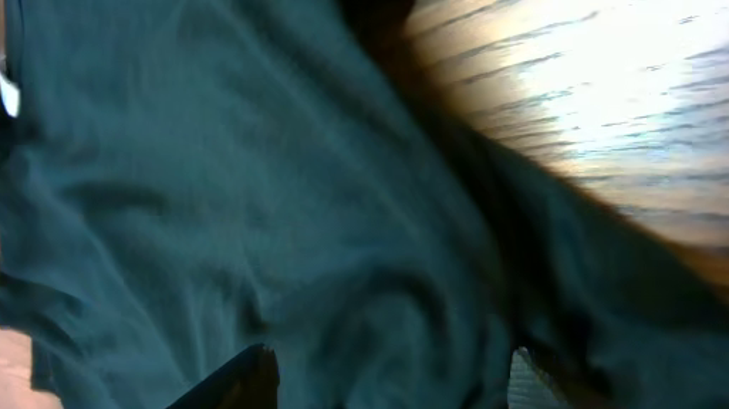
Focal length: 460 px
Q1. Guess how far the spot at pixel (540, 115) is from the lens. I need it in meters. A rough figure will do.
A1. ~0.12m

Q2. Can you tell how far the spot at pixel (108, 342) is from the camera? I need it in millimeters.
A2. ~344mm

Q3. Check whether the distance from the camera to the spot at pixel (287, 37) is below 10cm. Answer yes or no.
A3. no

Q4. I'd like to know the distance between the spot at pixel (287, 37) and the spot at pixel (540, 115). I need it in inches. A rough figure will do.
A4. ~4in

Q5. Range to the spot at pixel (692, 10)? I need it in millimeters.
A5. ~98mm

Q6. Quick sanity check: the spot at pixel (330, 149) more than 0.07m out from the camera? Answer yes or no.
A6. yes

